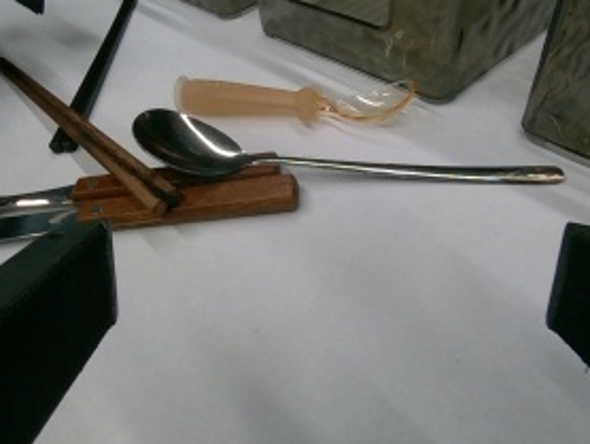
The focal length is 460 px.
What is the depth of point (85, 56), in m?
0.337
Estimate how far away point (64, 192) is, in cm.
21.9
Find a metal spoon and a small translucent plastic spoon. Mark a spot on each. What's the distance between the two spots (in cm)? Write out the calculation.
Metal spoon: at (183, 141), depth ≈ 20.1 cm
Small translucent plastic spoon: at (204, 96), depth ≈ 24.8 cm
Gap across the image ≈ 3.0 cm
Depth gap = 24.8 − 20.1 = 4.7 cm
Straight-line distance = √(gap across the image² + depth gap²) = √(3.0² + 4.7²) = 5.6 cm
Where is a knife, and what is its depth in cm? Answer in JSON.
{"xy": [257, 192], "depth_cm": 19.6}
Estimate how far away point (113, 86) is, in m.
0.299
